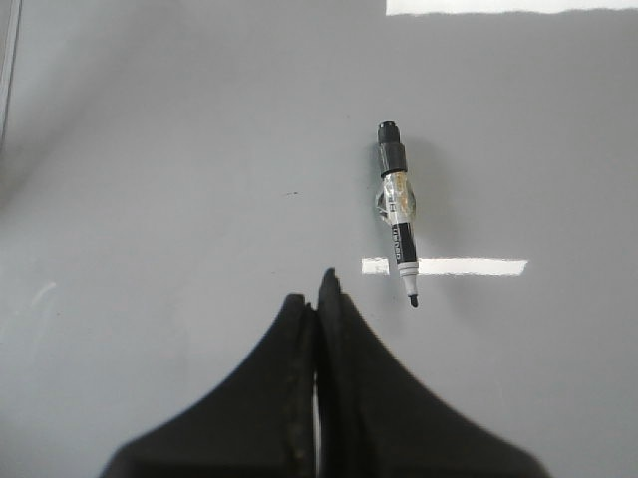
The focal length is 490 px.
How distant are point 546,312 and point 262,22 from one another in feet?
1.039

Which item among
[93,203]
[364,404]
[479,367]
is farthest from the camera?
[93,203]

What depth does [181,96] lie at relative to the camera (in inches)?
15.58

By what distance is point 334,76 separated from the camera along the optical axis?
1.300ft

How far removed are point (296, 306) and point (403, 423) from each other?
50 mm

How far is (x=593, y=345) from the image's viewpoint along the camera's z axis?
0.354 meters

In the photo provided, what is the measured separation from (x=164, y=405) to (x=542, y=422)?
26.7cm

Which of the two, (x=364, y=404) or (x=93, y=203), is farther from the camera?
(x=93, y=203)

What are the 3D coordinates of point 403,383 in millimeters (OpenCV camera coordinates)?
(14, 27, 80)

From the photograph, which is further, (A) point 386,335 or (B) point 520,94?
(B) point 520,94

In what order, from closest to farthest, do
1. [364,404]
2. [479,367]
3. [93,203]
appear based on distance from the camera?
[364,404]
[479,367]
[93,203]

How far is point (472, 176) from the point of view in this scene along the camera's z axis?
37.9 cm

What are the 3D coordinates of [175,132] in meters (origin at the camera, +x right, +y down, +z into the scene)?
(-0.114, -0.067, 0.390)

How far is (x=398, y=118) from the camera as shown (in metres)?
0.389

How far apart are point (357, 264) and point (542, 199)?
0.150 meters

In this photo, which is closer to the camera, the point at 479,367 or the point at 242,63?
the point at 479,367

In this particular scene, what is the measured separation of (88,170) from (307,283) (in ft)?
0.634

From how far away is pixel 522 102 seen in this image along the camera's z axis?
0.389m

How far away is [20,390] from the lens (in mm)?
356

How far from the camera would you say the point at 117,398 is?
1.163ft

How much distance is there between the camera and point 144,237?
37.5cm

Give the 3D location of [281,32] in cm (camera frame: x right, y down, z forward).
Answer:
(-3.1, -15.2, 40.4)

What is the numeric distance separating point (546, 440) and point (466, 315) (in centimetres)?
10.0
